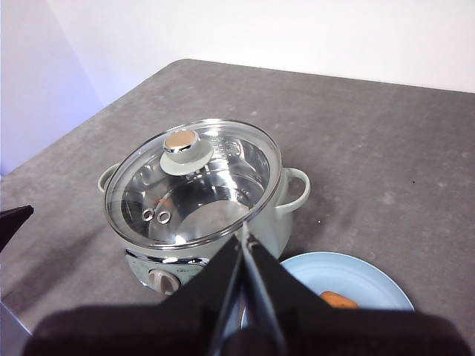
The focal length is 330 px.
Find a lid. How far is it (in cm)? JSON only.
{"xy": [200, 178], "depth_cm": 53.9}
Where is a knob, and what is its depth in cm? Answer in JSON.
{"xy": [165, 282], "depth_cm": 39.9}
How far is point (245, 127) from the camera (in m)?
0.497
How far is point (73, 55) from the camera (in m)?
1.402
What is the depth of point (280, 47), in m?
0.860
